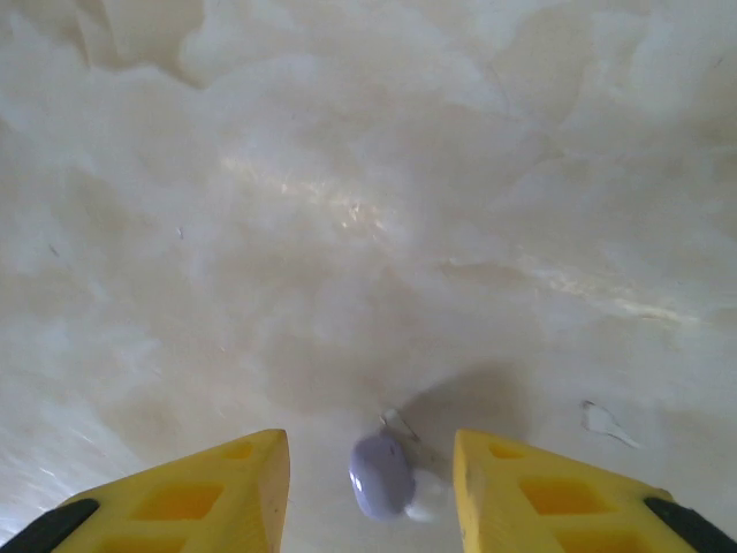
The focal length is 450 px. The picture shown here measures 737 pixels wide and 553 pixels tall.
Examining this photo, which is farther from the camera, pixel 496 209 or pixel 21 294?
pixel 21 294

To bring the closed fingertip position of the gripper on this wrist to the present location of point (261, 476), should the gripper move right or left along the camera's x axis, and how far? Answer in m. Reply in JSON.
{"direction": "left", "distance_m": 0.018}

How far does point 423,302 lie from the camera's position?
0.388 feet

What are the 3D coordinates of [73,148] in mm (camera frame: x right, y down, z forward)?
(-86, -39, 130)

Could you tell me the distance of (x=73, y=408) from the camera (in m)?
0.143

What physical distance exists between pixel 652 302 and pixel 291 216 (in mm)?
93

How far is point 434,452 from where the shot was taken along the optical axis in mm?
123

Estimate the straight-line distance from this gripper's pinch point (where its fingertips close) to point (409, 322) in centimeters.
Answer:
3.7

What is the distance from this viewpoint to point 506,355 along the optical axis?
4.57 inches

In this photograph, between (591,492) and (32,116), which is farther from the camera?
(32,116)

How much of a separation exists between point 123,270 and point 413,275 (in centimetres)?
8.5

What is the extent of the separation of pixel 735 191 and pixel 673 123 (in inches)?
0.82

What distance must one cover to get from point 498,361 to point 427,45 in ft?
0.264

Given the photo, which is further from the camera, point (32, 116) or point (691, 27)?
point (32, 116)

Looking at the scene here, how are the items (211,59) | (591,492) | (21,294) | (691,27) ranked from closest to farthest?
(591,492) < (691,27) < (211,59) < (21,294)

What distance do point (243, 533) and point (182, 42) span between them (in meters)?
0.119

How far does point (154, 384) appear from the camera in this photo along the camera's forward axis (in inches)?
5.36

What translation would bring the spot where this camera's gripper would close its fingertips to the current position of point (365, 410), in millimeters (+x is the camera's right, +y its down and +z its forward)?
(-2, 0, 32)

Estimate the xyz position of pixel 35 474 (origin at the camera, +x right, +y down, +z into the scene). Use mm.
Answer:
(-111, 64, 149)

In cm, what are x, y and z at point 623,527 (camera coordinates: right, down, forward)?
(3.3, 3.2, 5.8)

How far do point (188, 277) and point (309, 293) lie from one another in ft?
0.119

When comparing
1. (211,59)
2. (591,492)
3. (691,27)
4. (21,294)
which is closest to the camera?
(591,492)

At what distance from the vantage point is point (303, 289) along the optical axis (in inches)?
4.87

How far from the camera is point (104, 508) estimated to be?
0.062 m

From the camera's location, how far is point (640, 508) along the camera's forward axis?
0.200ft

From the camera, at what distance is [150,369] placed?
5.34 inches

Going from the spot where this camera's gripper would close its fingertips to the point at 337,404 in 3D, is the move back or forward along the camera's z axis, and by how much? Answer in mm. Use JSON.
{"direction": "forward", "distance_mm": 33}
